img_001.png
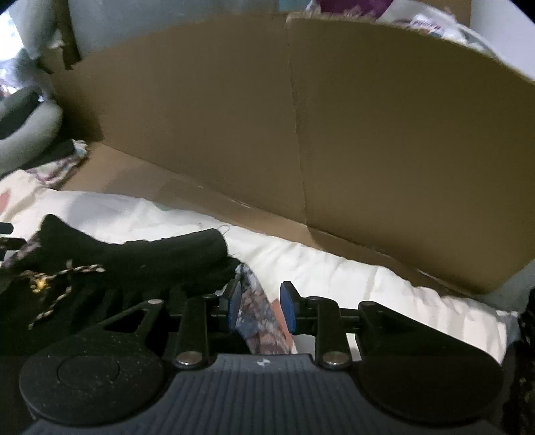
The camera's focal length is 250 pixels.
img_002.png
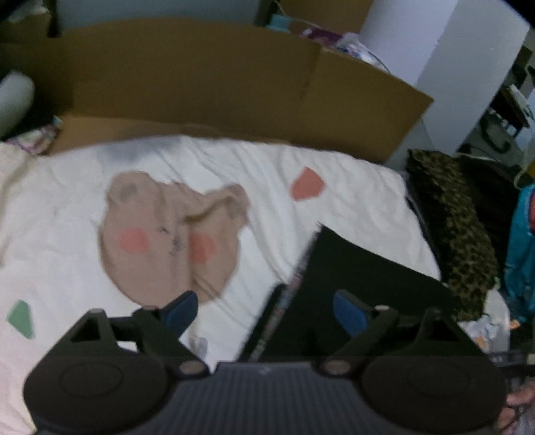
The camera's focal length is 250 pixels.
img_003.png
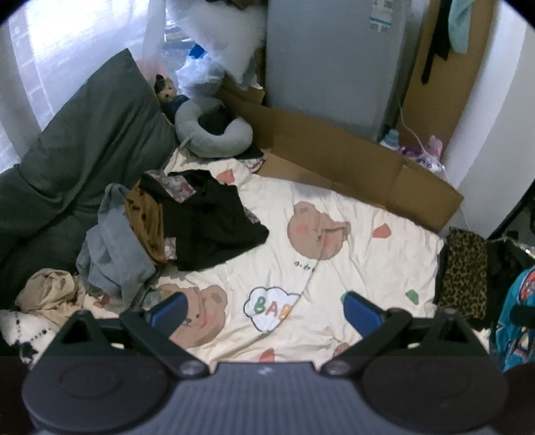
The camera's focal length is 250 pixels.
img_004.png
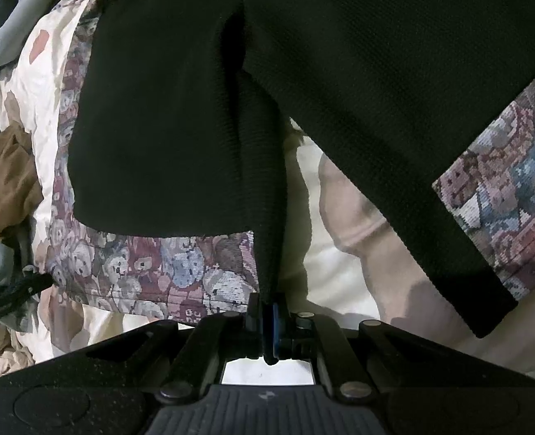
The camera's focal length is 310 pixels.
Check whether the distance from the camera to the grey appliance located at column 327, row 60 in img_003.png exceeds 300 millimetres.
yes
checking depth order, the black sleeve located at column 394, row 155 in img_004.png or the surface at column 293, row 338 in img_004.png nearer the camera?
surface at column 293, row 338 in img_004.png
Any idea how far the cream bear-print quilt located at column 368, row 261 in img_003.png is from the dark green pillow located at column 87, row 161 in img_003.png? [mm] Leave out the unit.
878
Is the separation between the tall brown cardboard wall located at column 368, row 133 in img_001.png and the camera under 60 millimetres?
no
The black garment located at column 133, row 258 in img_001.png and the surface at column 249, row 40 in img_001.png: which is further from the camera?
black garment located at column 133, row 258 in img_001.png
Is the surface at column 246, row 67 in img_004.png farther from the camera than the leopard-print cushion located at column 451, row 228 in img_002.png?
no
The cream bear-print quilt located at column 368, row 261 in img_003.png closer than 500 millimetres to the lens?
no
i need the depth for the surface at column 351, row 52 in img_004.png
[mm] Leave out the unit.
143
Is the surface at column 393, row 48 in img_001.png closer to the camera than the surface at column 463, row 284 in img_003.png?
yes
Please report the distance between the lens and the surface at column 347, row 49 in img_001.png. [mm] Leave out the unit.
110
